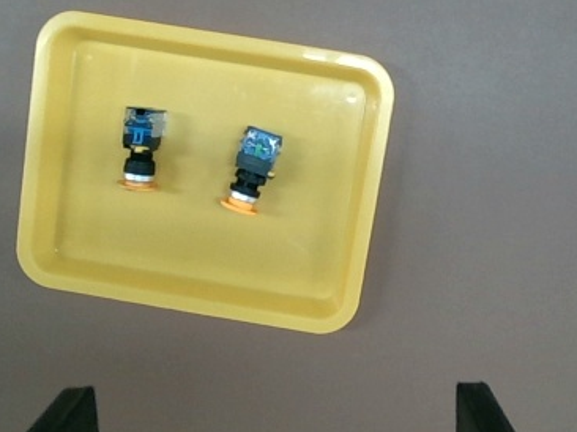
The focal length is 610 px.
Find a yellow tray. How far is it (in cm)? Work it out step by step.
Pixel: (284, 265)
Endpoints: (27, 142), (375, 200)
Size in pixels = √((375 - 27)² + (200 - 142)²) = 353 px
Actual size ≈ 33.1 cm
Depth = focal length × actual size / size in pixels = 610 × 33.1 / 353 = 57.2 cm
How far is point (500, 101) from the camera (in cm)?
57.2
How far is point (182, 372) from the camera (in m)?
0.620
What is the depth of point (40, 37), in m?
0.558
